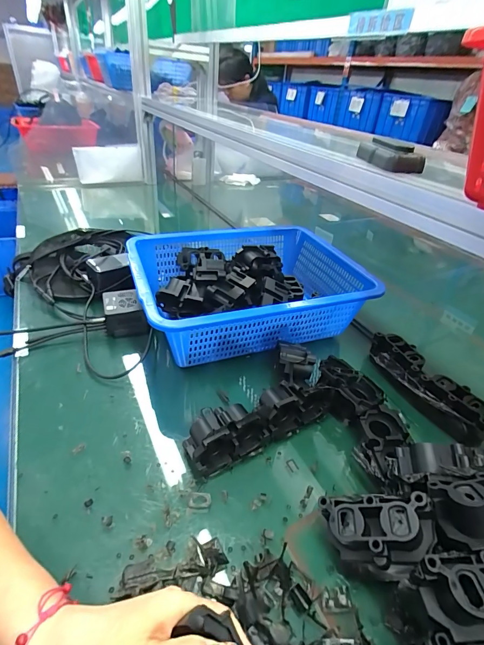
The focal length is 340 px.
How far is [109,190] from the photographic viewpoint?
1.466 metres

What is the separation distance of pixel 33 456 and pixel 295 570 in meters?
0.318

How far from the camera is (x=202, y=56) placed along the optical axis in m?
1.350

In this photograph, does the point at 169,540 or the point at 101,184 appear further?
the point at 101,184

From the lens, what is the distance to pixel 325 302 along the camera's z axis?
1.682 feet

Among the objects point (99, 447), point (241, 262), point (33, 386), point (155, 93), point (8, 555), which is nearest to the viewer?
point (8, 555)

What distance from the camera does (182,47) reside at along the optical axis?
134.1 centimetres

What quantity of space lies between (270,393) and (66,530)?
0.898ft

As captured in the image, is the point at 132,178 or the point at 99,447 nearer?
the point at 99,447

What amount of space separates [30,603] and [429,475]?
33.7cm

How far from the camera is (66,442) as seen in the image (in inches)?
16.45

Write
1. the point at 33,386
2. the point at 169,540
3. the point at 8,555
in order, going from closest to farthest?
the point at 8,555, the point at 169,540, the point at 33,386

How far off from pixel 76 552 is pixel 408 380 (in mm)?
480

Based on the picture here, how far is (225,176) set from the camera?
1609 mm

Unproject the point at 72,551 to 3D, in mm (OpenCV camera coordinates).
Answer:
(-165, 223, 326)

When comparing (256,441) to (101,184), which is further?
(101,184)

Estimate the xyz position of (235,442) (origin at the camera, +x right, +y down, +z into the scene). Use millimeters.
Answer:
(-8, 143, 400)

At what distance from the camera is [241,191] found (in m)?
1.653

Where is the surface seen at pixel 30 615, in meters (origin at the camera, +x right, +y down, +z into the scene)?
(-0.132, 0.182, 0.209)

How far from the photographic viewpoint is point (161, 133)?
191.9 centimetres

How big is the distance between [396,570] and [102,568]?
0.891ft

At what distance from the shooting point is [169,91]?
60.68 inches

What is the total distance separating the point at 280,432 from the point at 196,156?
4.538 ft
